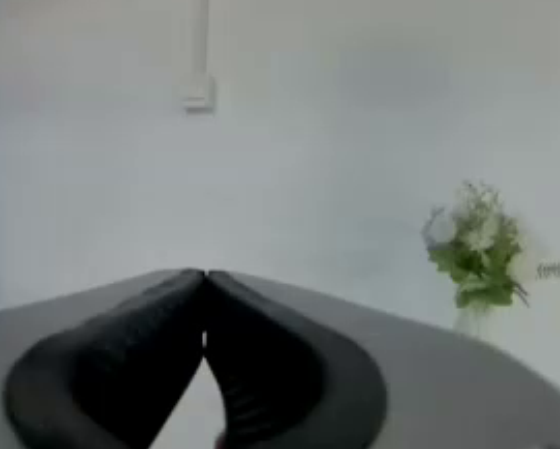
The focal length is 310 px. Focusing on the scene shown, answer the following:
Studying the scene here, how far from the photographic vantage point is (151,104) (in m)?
0.777

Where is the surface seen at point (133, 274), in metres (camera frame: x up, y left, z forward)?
(-0.160, 0.408, 0.859)

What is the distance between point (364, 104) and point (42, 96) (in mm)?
1122

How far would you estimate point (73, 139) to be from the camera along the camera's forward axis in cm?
86.5

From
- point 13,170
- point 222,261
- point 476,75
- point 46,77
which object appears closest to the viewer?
point 476,75

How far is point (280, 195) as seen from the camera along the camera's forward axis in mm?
733

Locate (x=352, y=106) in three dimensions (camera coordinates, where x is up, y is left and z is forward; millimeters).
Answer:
(251, -168, 666)

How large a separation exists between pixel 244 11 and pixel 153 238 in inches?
26.32

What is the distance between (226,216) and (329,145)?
0.976 feet

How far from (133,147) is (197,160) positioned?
21.8 centimetres

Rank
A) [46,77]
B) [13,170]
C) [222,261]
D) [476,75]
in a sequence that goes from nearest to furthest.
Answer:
[476,75]
[222,261]
[46,77]
[13,170]

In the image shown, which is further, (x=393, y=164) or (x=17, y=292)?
(x=17, y=292)

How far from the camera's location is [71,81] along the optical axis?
84.0 cm

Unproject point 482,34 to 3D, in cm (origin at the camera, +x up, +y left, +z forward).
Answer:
(37.6, -47.7, 57.5)

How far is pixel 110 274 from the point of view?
34.67 inches

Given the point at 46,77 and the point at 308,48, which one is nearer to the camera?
the point at 308,48

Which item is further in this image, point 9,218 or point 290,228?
point 9,218

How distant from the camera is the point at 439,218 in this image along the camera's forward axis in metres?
0.447

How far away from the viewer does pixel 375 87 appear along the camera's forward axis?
649mm

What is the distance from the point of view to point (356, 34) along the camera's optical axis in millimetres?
634

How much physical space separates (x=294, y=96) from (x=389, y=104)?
0.704ft

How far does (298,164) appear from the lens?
2.339 ft

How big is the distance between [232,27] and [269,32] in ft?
0.351
